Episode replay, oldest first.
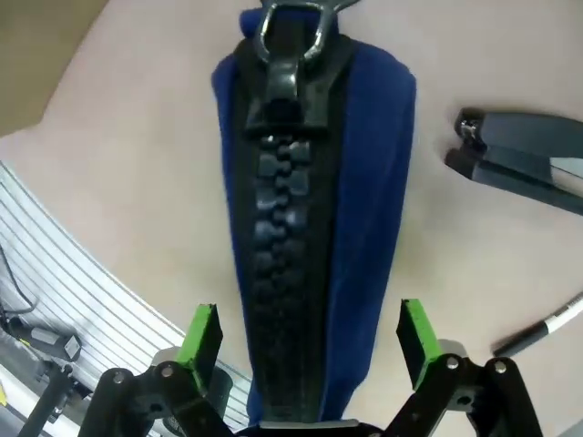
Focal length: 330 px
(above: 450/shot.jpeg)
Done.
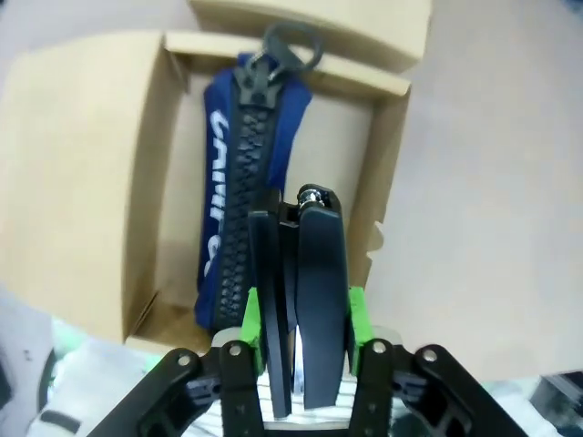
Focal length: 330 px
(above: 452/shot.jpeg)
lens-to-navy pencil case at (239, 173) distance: 8 inches
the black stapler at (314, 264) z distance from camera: 5 inches
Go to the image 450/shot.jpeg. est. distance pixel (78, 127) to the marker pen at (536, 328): 14 inches
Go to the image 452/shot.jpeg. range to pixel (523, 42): 11 inches
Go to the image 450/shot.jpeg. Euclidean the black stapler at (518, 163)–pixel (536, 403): 12 inches
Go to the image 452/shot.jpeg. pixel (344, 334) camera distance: 5 inches
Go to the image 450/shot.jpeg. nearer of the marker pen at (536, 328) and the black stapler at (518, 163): The black stapler
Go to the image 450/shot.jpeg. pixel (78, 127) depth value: 6 inches
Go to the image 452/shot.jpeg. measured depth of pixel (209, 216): 9 inches
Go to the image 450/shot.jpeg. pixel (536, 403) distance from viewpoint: 10 inches
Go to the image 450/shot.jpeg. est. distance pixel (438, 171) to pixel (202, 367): 6 inches
